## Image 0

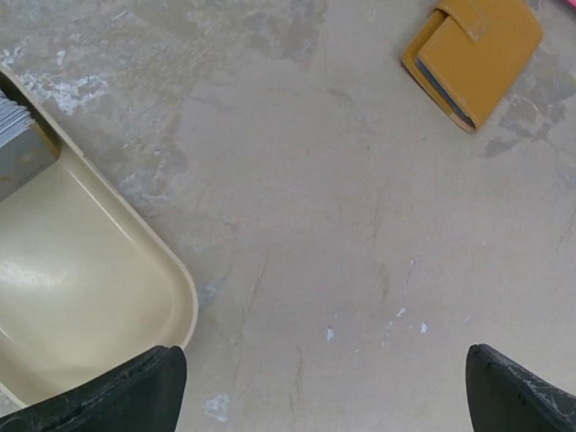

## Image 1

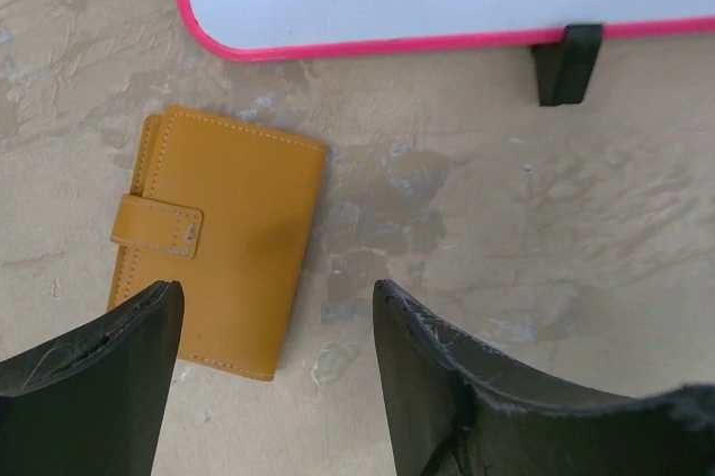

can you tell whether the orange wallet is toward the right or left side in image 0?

right

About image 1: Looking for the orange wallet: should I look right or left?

left

